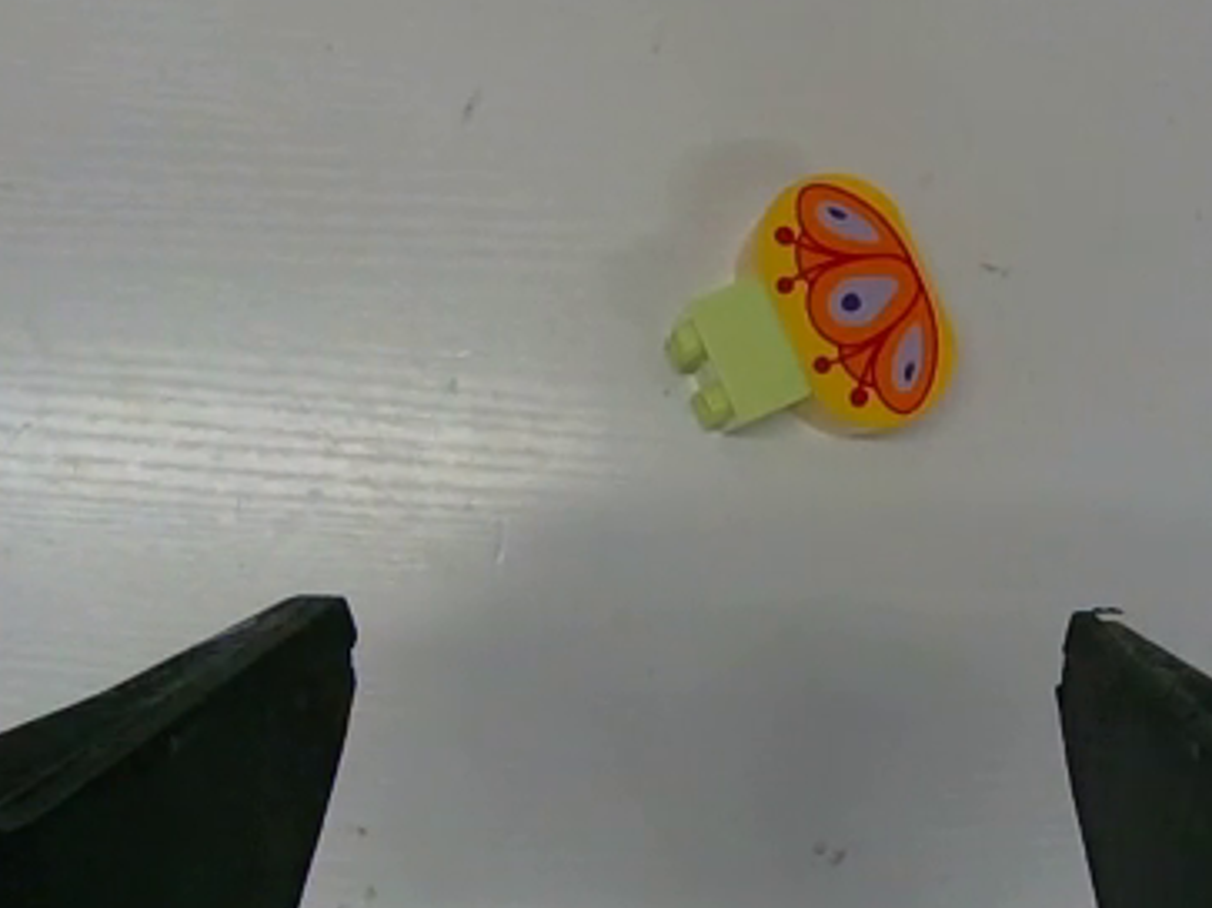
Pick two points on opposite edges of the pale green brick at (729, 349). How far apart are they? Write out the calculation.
Real size: about 3.2 cm
Opposite edges: (704, 294), (762, 418)
Size in the image = sqrt((762 - 704)^2 + (418 - 294)^2) = 137 px
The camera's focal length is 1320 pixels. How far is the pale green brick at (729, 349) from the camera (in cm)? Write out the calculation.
Distance from the camera = focal length * real size / size in the image = 1320 * 3.2 / 137 = 30.8 cm
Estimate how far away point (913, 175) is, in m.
0.352
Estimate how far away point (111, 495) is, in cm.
31.8
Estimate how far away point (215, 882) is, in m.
0.114
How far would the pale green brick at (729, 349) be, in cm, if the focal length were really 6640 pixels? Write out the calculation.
Distance from the camera = focal length * real size / size in the image = 6640 * 3.2 / 137 = 155.1 cm
